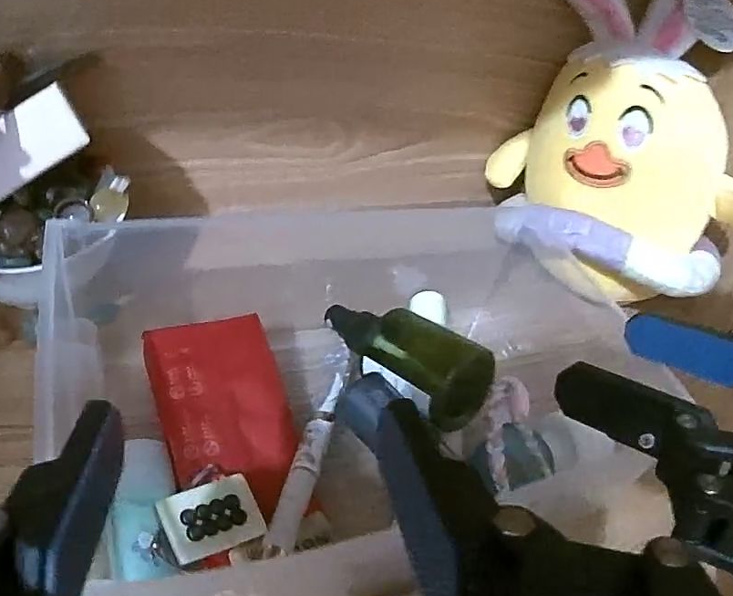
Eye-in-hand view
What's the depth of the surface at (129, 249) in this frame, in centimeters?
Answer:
The depth is 22.8 cm.
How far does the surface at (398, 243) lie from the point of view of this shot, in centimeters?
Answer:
The surface at (398, 243) sits about 29.1 cm away.
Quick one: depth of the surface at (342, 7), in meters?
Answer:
Somewhere near 0.310 m.
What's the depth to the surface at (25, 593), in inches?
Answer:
I'd estimate 2.4 in.
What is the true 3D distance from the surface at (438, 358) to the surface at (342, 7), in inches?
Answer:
The distance is about 8.6 in.
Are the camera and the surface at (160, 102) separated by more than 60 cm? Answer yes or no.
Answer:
no
